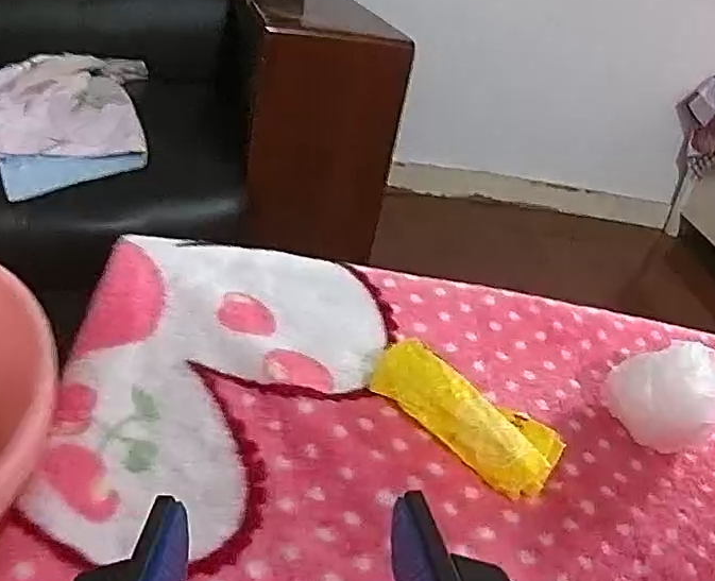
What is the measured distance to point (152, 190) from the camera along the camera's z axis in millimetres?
754

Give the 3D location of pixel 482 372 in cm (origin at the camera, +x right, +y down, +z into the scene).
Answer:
(6.5, 4.1, 33.4)

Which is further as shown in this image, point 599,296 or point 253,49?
point 599,296

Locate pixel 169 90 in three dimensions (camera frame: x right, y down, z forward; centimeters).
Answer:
(-31.2, -34.5, 105.0)

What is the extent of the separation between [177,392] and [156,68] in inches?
38.34

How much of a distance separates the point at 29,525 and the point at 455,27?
1.508 m

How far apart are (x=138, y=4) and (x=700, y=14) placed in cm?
144.9

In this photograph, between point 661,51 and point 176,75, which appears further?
point 661,51

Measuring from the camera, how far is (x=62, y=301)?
755 millimetres

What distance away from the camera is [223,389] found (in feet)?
0.954

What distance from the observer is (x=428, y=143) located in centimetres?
165.8

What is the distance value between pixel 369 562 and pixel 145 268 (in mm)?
202

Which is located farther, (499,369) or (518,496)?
(499,369)

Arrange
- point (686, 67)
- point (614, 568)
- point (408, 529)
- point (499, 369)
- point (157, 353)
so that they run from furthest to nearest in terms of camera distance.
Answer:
point (686, 67) → point (499, 369) → point (157, 353) → point (614, 568) → point (408, 529)

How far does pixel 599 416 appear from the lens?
1.067 feet

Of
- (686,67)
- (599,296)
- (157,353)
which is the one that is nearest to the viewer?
(157,353)

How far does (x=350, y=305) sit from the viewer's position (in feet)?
1.159

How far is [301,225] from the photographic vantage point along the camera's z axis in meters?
0.840

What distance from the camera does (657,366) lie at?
0.298 meters

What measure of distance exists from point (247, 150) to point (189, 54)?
1.461 ft

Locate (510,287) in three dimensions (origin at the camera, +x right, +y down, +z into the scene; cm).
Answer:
(34.1, -1.0, 143.7)

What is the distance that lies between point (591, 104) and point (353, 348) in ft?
5.138

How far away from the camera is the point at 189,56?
1109 millimetres
